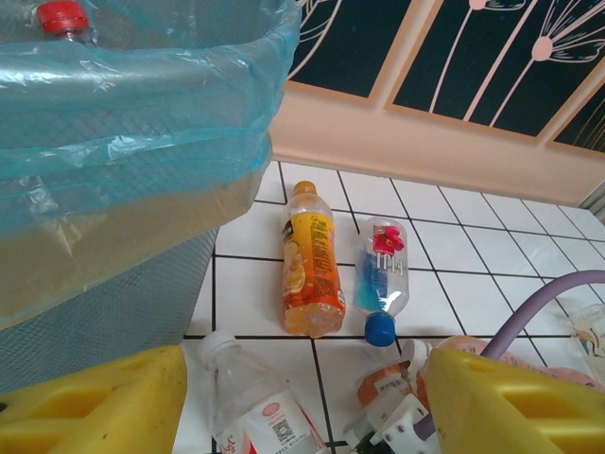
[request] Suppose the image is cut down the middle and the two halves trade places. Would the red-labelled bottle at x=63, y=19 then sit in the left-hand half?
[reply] No.
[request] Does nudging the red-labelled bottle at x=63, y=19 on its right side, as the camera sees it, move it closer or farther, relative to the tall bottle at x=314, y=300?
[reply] Farther.
